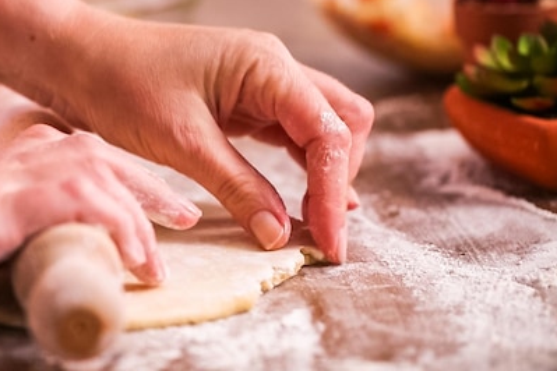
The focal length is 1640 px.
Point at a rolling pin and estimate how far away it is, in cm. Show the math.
Location: (60, 260)
Edge pixels: (4, 89), (91, 357)
Size in pixels = √((91 - 4)² + (357 - 89)²) = 282 px
True size ≈ 12.5 cm
Distance from the camera = focal length × true size / size in pixels = 1640 × 12.5 / 282 = 72.7 cm
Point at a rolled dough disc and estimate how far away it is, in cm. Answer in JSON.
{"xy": [189, 285], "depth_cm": 81.7}
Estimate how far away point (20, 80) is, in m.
0.979
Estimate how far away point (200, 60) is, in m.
0.897
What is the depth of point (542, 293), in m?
0.816
